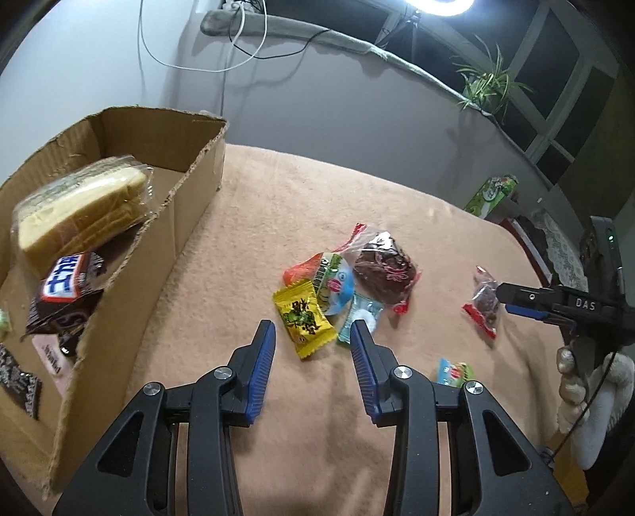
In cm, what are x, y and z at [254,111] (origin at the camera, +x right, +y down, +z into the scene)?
(-15.8, -41.3, 55.5)

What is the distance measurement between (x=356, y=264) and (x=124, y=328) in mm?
157

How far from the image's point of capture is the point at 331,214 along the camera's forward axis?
22.8 cm

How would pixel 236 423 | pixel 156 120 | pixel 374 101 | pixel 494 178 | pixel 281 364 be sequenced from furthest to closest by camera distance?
1. pixel 494 178
2. pixel 374 101
3. pixel 156 120
4. pixel 281 364
5. pixel 236 423

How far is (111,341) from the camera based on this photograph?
6.9cm

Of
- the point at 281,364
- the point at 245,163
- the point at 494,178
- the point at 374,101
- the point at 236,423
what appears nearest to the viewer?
the point at 236,423

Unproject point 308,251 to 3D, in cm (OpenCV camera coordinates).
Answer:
(-0.3, -1.0, 19.3)

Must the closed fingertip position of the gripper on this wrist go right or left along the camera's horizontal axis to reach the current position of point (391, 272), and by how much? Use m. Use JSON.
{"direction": "right", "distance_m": 0.057}

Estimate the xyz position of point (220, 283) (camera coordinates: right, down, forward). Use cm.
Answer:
(-6.0, 1.3, 15.1)

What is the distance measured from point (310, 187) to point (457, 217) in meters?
0.251

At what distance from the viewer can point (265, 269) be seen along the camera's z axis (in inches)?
6.66

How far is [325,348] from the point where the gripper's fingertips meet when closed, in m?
0.027

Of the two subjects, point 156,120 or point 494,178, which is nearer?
point 156,120

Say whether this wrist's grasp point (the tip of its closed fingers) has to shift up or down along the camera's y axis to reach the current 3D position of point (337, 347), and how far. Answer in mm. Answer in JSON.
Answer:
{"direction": "down", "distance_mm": 19}

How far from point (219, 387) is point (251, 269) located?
0.340ft

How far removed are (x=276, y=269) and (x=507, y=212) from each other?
1.009m

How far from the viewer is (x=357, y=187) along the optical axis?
27.8 centimetres

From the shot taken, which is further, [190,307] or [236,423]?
[190,307]

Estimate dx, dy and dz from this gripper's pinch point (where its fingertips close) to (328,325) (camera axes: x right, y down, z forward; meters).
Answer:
(0.009, 0.001, 0.010)

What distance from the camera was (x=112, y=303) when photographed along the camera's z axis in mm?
68

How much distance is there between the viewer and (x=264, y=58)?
436 mm

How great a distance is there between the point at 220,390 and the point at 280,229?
0.146 m

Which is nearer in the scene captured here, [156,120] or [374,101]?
[156,120]

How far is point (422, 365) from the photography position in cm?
16.1

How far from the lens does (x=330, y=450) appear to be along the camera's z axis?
4.22 inches

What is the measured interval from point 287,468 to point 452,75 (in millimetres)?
915

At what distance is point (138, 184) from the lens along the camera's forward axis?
0.119 m
